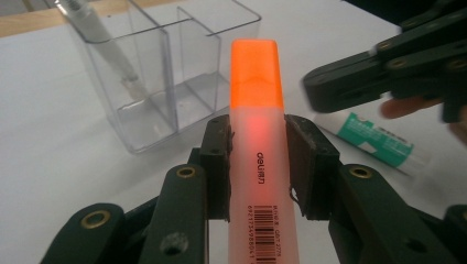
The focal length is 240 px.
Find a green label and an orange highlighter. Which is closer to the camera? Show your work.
Green label: pixel (379, 144), depth ≈ 20.4 cm
Orange highlighter: pixel (256, 92), depth ≈ 9.3 cm
Comparison: 9.3 < 20.4
Answer: orange highlighter
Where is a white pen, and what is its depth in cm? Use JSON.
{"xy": [104, 41], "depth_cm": 12.1}
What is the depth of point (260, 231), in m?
0.077
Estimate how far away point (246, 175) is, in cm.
8.2
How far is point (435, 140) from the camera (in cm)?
24.0
